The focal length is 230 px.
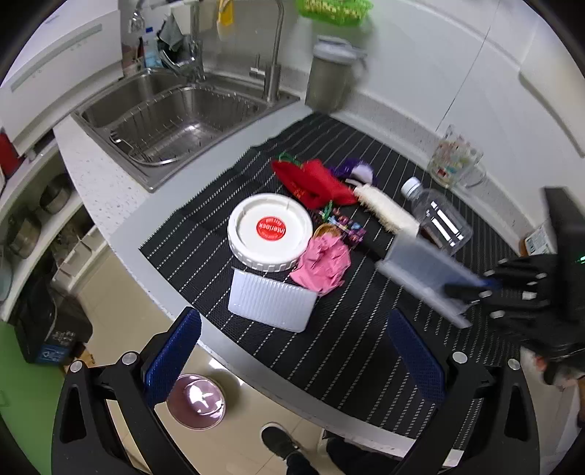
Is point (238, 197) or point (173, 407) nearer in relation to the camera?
point (238, 197)

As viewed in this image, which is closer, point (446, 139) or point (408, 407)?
point (408, 407)

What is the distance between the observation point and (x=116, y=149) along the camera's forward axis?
0.312 meters

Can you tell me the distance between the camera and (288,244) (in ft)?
0.800

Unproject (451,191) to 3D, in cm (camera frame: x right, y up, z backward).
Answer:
(32.7, 11.7, -37.8)

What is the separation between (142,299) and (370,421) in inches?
45.19

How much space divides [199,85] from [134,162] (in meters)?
0.346

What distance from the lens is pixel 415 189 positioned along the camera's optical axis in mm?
292

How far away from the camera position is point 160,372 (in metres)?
0.064

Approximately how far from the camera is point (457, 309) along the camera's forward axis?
17.2cm

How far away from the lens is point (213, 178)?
293mm

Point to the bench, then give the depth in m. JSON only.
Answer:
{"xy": [121, 234], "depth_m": 0.231}

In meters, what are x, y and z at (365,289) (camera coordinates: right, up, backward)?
(0.080, -0.049, -0.246)

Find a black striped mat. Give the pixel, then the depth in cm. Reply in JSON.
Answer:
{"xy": [351, 351], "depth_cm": 21.1}

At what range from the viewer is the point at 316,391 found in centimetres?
18.7

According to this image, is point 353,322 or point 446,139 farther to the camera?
point 446,139

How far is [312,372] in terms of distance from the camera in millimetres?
196

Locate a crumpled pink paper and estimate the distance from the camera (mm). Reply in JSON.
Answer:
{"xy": [324, 264], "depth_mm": 218}

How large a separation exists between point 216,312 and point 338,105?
0.469 metres

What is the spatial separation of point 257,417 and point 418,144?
113.8 cm

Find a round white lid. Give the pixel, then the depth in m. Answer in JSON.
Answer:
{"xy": [270, 231], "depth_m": 0.250}

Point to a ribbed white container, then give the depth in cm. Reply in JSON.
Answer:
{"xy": [271, 300], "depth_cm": 18.1}
